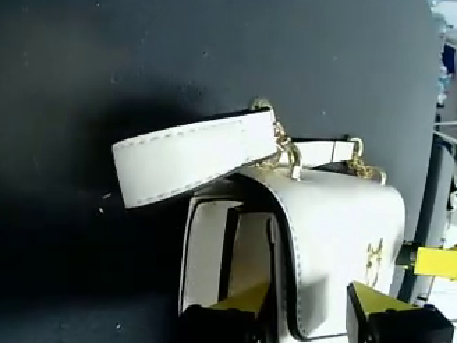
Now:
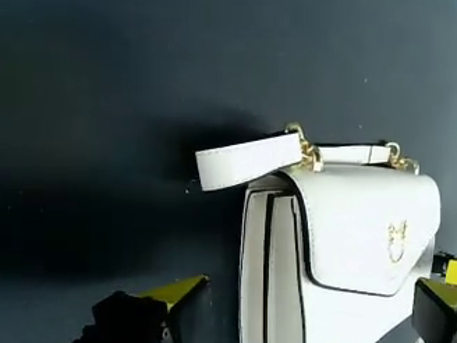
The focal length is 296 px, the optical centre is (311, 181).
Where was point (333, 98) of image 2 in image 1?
[296, 78]
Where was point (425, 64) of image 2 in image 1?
[391, 48]
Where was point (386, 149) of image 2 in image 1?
[349, 145]
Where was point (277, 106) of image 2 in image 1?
[228, 85]
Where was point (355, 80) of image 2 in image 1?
[322, 58]
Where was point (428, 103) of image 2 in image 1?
[391, 90]
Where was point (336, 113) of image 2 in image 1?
[298, 97]
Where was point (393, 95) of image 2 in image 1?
[359, 79]
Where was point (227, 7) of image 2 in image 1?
out of view
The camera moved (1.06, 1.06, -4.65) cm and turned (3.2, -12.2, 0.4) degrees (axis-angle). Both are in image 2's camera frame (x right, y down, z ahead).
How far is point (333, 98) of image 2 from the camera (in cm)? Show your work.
Match in image 1: (296, 78)
Lens distortion: too large to triangulate
Depth by eye ≈ 22.2 cm
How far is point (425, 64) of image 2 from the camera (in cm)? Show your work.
Match in image 1: (391, 48)
Lens distortion: too large to triangulate
Depth by eye ≈ 34.8 cm
